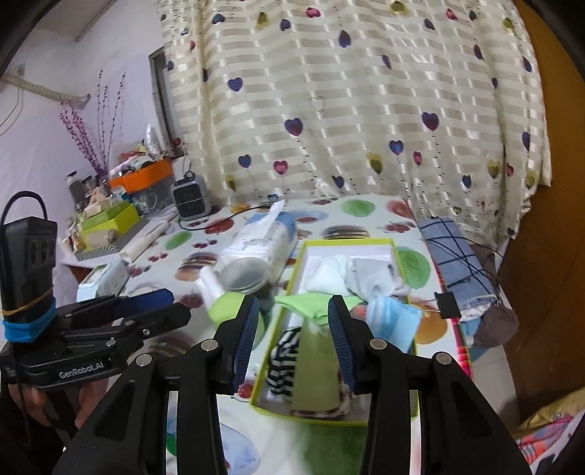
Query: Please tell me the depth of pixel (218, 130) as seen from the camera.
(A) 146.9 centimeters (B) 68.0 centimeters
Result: B
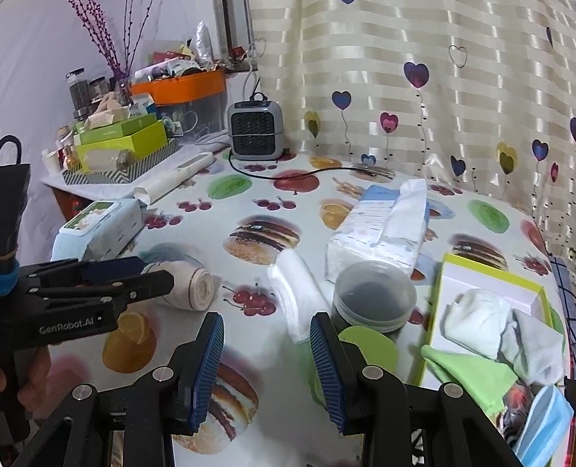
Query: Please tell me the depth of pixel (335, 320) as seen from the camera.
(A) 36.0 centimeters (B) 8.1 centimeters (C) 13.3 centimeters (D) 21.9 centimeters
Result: D
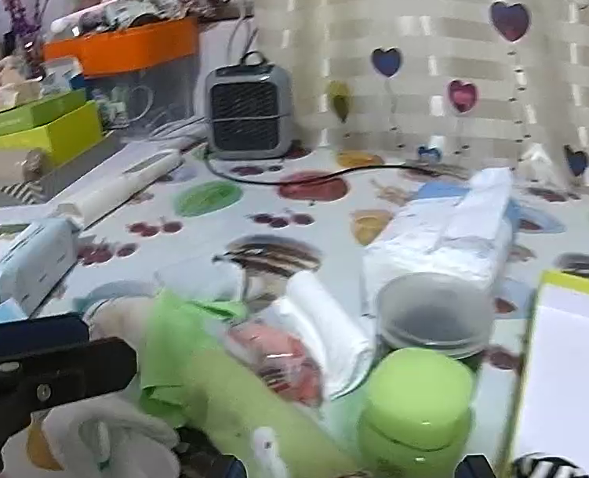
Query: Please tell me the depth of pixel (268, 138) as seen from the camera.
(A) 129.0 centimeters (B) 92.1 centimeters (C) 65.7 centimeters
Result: C
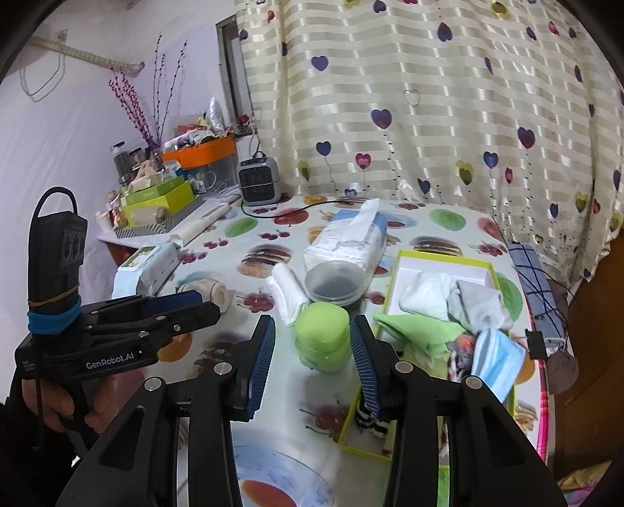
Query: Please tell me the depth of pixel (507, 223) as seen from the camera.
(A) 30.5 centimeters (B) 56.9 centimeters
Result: B
